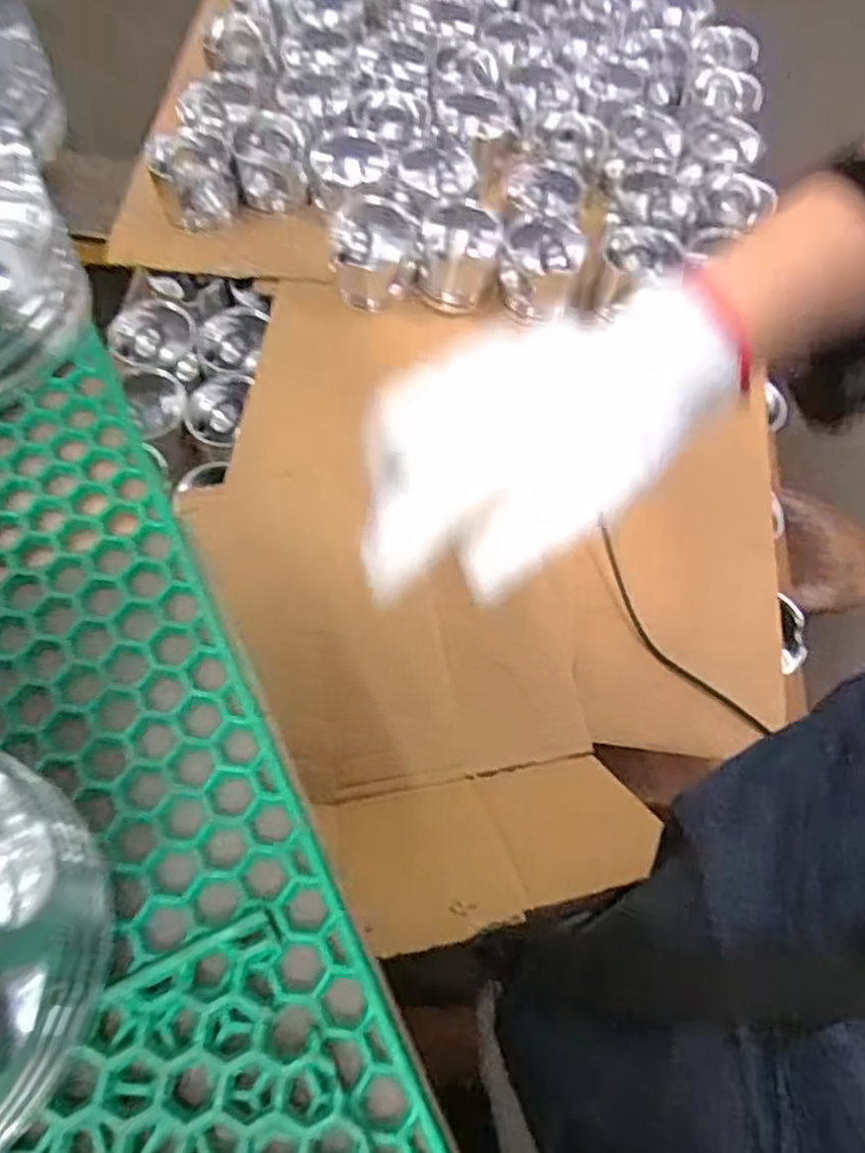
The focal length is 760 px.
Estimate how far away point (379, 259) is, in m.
0.766
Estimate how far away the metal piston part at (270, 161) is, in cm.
85.3
